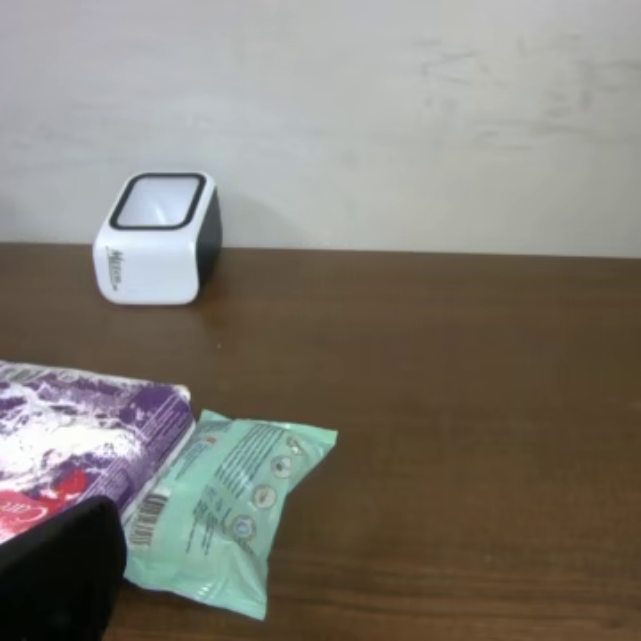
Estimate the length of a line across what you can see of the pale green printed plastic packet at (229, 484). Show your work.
Actual size ≈ 9.6 cm
Opposite edges: (183, 596), (255, 421)
Apparent size = √((255 - 183)² + (596 - 421)²) = 189 px
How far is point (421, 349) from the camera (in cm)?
46.1
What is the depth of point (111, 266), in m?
0.497
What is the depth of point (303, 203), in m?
0.607
